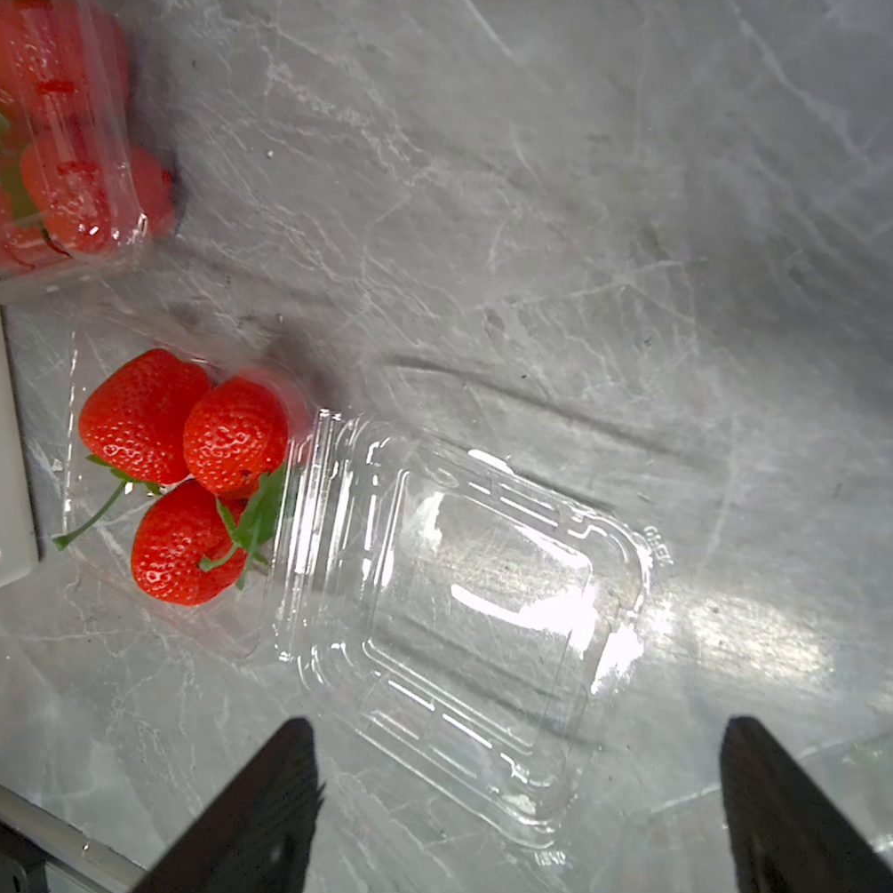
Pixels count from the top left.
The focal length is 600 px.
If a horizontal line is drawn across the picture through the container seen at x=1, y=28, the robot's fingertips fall below it.
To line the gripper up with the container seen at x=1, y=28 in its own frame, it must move 4.1 inches up.
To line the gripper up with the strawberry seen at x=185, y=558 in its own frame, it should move 4.7 inches left and 1.9 inches down.
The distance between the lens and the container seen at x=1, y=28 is 7.3 inches.
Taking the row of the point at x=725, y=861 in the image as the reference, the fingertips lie above it.
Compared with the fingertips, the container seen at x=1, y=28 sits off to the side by 6.5 inches left.
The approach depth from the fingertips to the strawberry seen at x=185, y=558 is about 4.0 inches.
